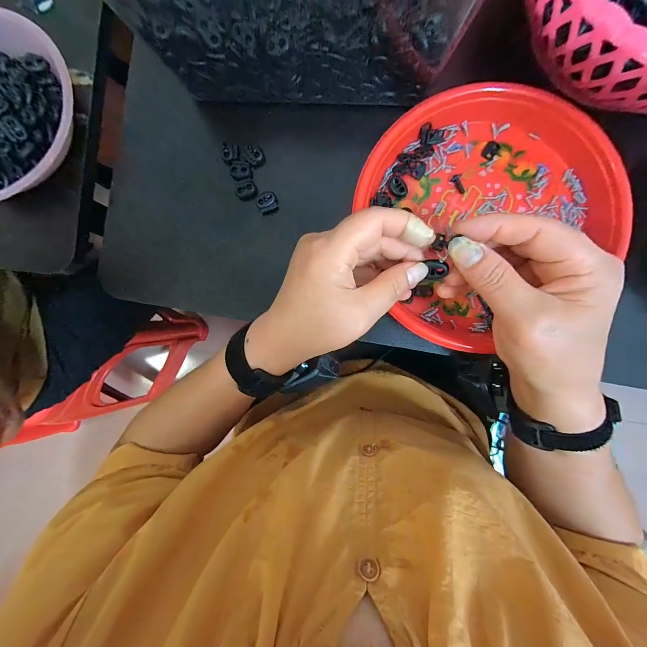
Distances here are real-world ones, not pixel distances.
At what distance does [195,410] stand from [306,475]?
0.120 meters

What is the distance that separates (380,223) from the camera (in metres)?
0.164

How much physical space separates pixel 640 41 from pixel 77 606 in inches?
17.78

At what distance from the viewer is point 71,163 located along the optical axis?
0.280 m

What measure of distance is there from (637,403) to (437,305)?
1.460 meters

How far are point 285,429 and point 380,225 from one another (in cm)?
19.4

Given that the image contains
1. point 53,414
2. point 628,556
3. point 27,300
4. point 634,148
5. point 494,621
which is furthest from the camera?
point 53,414

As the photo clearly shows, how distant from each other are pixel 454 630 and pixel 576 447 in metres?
0.149

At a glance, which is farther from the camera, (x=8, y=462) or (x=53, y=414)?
(x=8, y=462)

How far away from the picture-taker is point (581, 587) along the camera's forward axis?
0.176m

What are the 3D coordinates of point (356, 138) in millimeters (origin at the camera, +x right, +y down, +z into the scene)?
(35, -196, 288)

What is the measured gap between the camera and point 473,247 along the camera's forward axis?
0.547 feet

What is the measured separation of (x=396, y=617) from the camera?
14.9cm

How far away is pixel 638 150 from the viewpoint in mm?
251

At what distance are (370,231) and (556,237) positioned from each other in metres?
0.102

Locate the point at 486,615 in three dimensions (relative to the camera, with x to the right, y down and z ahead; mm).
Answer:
(89, 159, 148)

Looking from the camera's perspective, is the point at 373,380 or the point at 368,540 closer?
the point at 368,540

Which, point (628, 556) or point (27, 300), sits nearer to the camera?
point (628, 556)

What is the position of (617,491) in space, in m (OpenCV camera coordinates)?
(0.249, 0.142, 0.230)

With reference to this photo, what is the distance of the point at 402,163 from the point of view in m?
0.266

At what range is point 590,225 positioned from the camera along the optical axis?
9.95 inches

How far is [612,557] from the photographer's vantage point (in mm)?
213

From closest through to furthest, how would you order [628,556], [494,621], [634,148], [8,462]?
[494,621]
[628,556]
[634,148]
[8,462]
